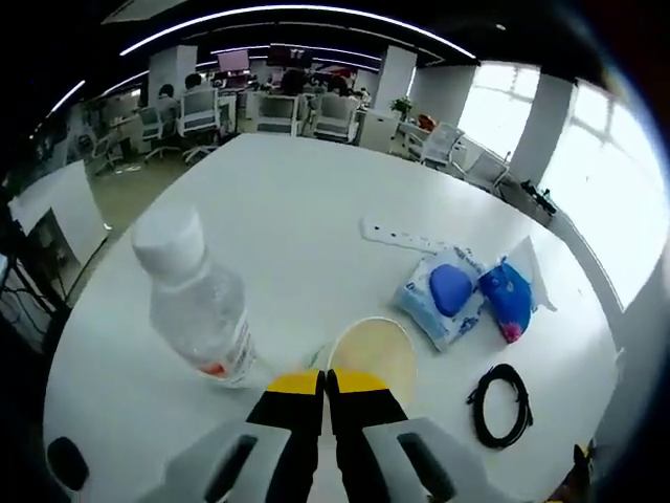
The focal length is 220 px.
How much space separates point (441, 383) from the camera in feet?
0.692

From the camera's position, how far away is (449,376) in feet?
0.712

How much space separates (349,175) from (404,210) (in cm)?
18.1

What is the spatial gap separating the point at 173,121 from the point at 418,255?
3.662 metres

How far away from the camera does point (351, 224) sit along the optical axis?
1.261 ft

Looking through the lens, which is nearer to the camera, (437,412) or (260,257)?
(437,412)

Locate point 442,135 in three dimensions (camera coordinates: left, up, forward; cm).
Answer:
(-134.7, 158.1, 207.3)

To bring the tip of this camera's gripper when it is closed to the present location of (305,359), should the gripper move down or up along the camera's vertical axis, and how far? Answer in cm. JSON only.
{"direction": "down", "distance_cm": 4.5}

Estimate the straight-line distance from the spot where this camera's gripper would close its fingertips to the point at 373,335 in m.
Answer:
0.032

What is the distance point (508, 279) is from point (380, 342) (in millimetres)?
301

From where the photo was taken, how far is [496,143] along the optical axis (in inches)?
97.94

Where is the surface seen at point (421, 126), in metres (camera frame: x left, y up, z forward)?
(-1.381, 2.142, 2.667)

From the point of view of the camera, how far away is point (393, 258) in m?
0.343

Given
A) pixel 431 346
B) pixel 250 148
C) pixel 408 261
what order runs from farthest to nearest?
pixel 250 148, pixel 408 261, pixel 431 346

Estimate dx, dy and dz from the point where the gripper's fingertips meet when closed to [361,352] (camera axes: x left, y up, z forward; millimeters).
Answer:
(-22, -4, 6)

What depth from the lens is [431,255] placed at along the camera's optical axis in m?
0.370

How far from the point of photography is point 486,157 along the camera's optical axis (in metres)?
1.730

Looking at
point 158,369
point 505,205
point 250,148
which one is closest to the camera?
point 158,369

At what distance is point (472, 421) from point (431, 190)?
0.631 metres

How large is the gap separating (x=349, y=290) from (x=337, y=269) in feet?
0.120

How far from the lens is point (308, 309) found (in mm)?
251

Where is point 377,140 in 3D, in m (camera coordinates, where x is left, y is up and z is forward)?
(-0.667, 1.809, 2.764)

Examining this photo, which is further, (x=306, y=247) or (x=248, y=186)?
(x=248, y=186)

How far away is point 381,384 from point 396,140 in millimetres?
3435

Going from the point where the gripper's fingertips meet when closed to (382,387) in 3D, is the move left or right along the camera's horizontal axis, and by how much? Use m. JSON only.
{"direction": "right", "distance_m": 0.025}

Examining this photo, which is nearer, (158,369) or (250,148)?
(158,369)

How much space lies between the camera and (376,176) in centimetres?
58.1
